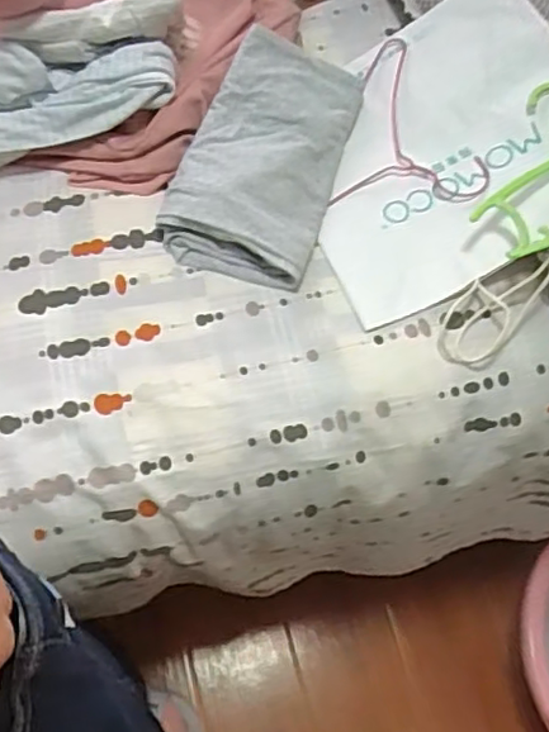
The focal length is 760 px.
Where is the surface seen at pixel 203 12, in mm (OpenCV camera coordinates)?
(-87, -436, 895)

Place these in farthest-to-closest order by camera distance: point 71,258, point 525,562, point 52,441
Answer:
point 525,562 → point 71,258 → point 52,441

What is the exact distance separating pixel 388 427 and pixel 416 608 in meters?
0.559

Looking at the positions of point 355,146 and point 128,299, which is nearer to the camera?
point 128,299

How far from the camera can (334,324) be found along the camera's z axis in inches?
29.20

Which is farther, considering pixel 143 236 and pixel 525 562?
pixel 525 562

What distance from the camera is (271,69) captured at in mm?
804

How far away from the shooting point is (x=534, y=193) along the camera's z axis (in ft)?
2.465

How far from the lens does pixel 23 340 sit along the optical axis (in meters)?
0.711

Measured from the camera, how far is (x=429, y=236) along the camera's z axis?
2.560 feet

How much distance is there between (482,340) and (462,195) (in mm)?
161

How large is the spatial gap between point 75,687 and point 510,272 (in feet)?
1.810

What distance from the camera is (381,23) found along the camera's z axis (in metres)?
0.944

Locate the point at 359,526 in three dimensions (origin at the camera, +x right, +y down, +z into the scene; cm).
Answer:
(8.6, 16.3, 80.8)

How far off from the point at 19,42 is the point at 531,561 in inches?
37.91

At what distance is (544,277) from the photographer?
0.734 metres

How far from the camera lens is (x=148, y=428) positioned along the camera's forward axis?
688 millimetres

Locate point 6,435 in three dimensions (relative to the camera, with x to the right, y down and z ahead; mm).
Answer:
(-242, 62, 677)

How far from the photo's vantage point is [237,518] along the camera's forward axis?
72.1 cm

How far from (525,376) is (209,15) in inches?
22.00

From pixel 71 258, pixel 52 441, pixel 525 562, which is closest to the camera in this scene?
pixel 52 441

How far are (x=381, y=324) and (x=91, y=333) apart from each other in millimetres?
279
